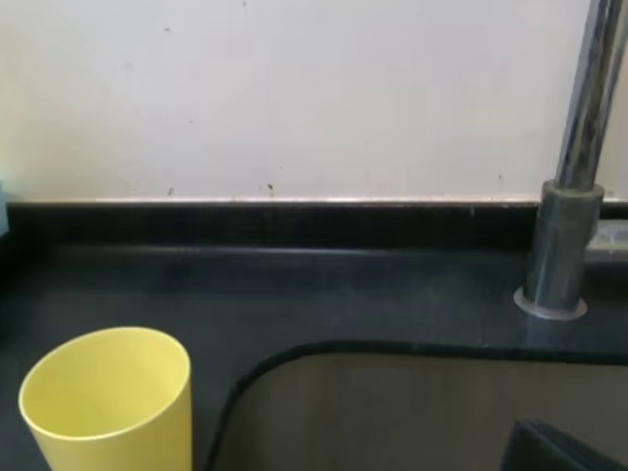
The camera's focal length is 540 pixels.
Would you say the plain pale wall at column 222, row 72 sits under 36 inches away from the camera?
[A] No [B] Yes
B
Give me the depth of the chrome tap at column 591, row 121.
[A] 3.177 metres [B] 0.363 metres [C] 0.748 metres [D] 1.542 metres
B
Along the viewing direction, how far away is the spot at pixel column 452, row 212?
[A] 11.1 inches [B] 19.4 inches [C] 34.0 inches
B
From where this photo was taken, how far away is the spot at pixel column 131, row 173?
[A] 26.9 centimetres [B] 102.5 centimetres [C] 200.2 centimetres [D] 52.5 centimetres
D
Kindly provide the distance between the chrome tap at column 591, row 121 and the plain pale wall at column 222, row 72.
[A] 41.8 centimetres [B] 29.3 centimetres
B
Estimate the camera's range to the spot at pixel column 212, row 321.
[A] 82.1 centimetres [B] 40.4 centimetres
B
